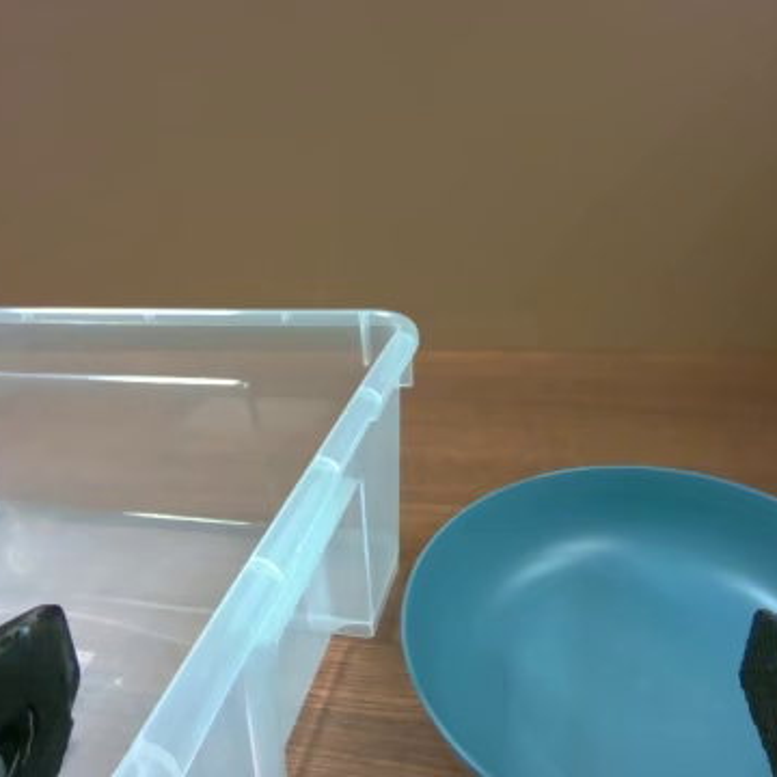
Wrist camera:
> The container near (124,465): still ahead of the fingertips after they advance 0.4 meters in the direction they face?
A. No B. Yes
A
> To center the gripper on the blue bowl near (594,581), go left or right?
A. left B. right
B
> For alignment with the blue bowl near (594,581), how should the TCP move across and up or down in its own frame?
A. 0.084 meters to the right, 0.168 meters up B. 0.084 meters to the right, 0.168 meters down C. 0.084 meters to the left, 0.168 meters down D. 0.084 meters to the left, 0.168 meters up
B
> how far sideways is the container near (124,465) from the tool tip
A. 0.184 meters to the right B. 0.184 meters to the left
B
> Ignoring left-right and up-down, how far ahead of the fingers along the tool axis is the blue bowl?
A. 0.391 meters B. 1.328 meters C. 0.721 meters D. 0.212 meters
D
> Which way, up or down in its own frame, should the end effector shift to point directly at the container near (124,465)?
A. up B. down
B
